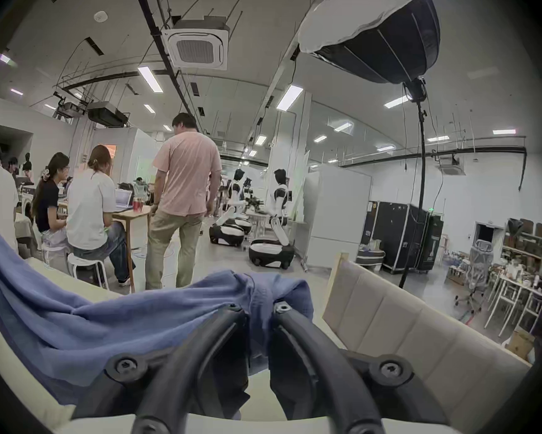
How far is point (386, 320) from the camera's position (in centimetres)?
46.4

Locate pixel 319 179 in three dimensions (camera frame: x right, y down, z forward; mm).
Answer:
(775, -591, 2720)

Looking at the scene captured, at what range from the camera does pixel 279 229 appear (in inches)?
109.16

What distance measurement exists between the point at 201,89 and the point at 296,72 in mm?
3538

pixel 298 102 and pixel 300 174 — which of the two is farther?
pixel 298 102

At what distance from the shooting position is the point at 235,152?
762.2 cm

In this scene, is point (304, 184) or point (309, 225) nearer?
point (309, 225)

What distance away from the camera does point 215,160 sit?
1.478 m

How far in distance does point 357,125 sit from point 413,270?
237.06 inches

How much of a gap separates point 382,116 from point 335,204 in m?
5.376

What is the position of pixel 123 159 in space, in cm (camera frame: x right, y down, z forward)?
(-530.9, -213.1, 472.8)

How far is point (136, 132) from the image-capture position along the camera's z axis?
475.5 centimetres

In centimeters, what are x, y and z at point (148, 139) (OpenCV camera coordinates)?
(-478.2, -309.3, 547.5)

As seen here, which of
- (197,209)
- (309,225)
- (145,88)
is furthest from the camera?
(145,88)

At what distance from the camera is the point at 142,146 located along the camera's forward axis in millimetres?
5227

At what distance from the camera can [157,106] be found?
17.332 feet

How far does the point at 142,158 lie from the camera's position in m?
5.392

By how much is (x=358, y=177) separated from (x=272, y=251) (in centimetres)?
186.8

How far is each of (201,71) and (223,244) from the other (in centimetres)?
557.2

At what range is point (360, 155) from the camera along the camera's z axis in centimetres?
703.9

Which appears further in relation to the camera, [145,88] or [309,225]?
[145,88]

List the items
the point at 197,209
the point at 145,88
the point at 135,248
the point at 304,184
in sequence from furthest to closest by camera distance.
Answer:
the point at 145,88
the point at 304,184
the point at 135,248
the point at 197,209

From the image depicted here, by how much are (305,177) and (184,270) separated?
2744 millimetres
